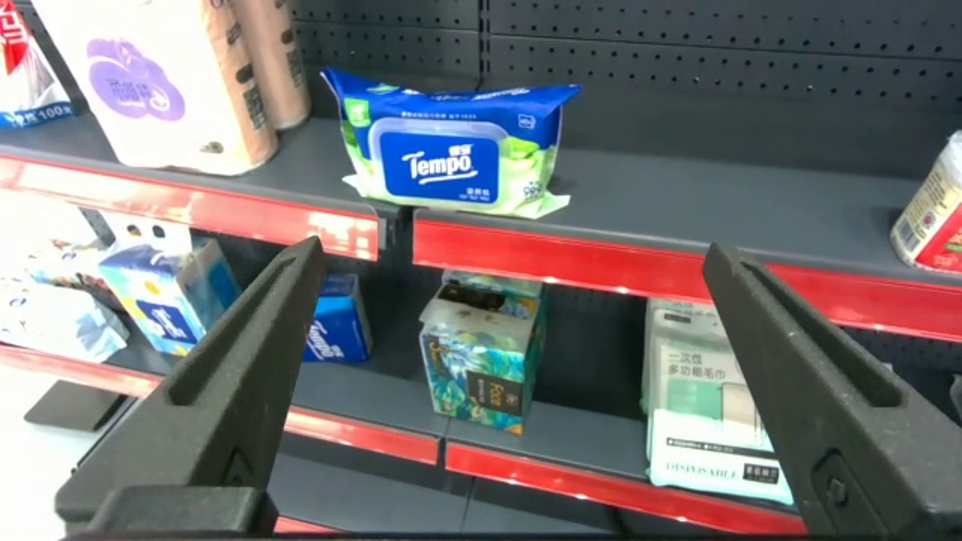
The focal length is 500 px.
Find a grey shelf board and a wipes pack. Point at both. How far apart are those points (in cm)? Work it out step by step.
Grey shelf board: at (783, 178), depth ≈ 45.8 cm
Wipes pack: at (453, 151), depth ≈ 38.2 cm
Gap in the image plane ≈ 30.5 cm
Depth gap = 45.8 − 38.2 = 7.6 cm
Straight-line distance = √(gap in the image plane² + depth gap²) = √(30.5² + 7.6²) = 31.4 cm
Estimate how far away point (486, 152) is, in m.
0.38
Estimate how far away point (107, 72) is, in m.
0.43
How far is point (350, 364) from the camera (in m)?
0.81
